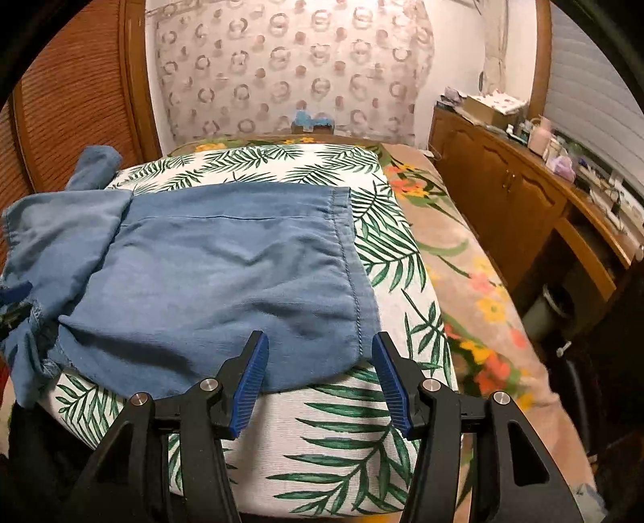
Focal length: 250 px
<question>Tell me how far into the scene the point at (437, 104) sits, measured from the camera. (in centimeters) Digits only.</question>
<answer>156.0</answer>
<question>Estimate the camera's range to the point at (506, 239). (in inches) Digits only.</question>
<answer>41.5</answer>
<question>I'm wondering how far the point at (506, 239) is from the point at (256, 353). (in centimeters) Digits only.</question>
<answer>141.1</answer>
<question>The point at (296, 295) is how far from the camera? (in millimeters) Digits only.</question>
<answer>153</answer>
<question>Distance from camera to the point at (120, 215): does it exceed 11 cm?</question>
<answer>Yes</answer>
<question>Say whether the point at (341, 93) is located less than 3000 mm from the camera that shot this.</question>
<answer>Yes</answer>
